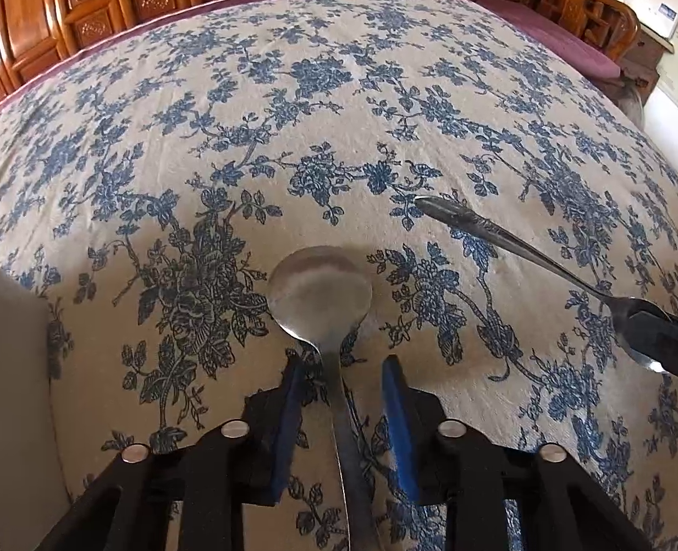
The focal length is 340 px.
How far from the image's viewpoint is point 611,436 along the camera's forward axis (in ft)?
0.362

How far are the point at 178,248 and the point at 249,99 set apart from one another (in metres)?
0.132

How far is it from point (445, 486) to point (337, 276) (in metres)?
0.095

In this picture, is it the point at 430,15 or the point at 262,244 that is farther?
the point at 430,15

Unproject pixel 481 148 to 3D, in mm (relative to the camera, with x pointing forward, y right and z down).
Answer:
(197, 93, -84)

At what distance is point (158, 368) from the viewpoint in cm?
12.7

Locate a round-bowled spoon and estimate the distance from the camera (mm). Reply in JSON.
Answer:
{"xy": [321, 292], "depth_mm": 138}

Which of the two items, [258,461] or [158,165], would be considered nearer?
[258,461]

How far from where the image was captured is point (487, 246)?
0.524 feet

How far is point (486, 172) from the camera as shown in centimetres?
18.6

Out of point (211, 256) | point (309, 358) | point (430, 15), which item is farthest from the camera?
point (430, 15)

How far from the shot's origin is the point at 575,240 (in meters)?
0.165

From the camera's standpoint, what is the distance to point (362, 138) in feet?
0.642

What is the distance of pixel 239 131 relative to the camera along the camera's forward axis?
20.0cm

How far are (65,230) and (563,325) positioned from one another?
11.48 inches

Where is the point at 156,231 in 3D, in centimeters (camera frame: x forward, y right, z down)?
(16.1, -9.8, -2.4)

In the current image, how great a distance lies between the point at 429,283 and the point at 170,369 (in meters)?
0.120

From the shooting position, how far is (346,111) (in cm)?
21.1
